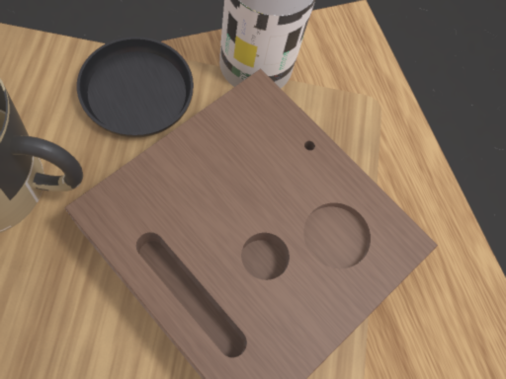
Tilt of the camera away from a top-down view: 22 deg
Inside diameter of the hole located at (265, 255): 3 centimetres
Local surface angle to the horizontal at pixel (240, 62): 90 deg
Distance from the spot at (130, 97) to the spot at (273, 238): 15 centimetres
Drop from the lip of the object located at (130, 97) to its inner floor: 1 centimetre
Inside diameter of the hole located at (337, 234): 4 centimetres
